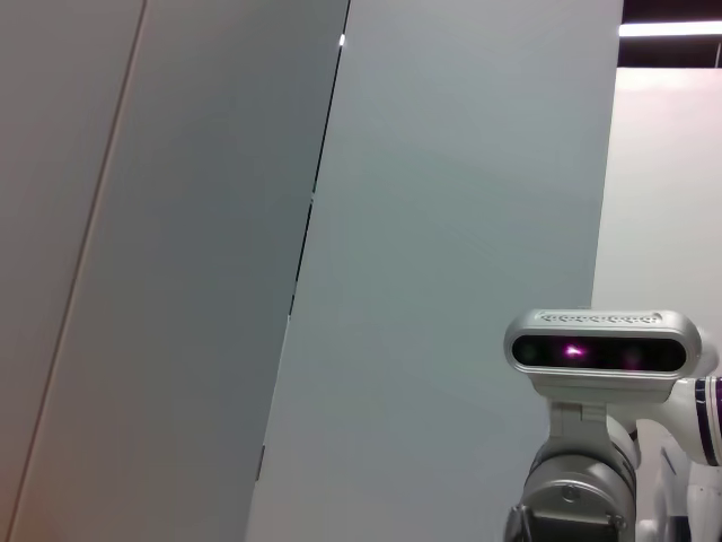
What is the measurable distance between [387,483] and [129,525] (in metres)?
0.343

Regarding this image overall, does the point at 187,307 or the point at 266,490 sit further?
the point at 266,490

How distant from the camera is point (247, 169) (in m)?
0.776

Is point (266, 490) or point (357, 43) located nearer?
point (266, 490)

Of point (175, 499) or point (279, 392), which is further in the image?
point (279, 392)

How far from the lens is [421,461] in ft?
2.870

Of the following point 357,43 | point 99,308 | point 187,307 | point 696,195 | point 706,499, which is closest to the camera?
point 99,308

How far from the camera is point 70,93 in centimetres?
51.8

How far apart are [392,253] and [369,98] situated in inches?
9.06

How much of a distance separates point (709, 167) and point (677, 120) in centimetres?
22.6

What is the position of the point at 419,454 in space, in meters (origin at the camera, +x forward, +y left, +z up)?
(0.877, -0.084, -0.230)

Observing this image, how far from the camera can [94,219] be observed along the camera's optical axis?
55.4 centimetres

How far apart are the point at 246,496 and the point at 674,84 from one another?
99.11 inches

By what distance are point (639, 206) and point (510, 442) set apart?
2009 millimetres

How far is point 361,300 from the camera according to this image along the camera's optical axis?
0.924m

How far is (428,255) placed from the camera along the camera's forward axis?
0.930 metres

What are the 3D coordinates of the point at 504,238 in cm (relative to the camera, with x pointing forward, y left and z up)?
(92.6, -20.4, 4.7)

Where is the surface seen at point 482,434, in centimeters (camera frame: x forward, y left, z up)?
(87.7, -16.4, -20.4)

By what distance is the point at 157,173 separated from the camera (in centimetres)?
62.5

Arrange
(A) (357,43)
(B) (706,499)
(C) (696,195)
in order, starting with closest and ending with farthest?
(A) (357,43), (B) (706,499), (C) (696,195)

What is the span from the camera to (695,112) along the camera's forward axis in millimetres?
2650

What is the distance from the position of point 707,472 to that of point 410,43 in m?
1.310

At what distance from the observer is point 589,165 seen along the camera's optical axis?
93.7 cm
